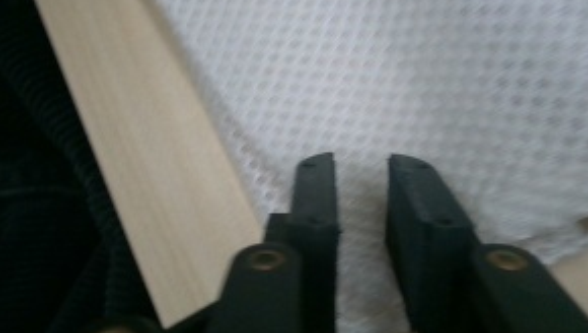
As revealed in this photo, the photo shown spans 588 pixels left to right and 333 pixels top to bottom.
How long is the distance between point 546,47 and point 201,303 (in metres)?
0.108

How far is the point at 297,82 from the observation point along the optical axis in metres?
0.107

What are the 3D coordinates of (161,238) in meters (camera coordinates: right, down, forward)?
(-0.038, 0.021, 0.131)

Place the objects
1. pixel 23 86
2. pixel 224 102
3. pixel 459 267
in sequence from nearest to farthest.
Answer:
pixel 459 267
pixel 224 102
pixel 23 86

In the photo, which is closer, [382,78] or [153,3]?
[382,78]

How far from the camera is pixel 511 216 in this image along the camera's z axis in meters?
0.088

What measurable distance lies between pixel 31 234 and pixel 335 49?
5.20 inches

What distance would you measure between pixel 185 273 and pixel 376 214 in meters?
0.060

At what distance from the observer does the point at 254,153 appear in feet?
0.362

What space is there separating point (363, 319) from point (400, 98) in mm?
51

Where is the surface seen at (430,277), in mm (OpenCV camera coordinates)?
(21, 17, 68)

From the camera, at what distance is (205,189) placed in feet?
0.426

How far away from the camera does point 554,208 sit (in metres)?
0.085

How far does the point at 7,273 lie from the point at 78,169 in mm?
54

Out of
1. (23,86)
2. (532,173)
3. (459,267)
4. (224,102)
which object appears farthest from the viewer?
(23,86)

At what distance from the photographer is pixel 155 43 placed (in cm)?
14.1

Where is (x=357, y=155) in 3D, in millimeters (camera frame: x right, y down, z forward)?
(15, -3, 101)

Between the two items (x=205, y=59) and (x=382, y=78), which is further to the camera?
(x=205, y=59)

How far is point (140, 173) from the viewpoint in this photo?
13.6 cm

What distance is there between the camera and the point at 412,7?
109 mm

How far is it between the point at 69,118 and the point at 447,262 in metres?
0.130

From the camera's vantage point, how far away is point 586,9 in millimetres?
90

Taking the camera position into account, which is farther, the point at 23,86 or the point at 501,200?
the point at 23,86
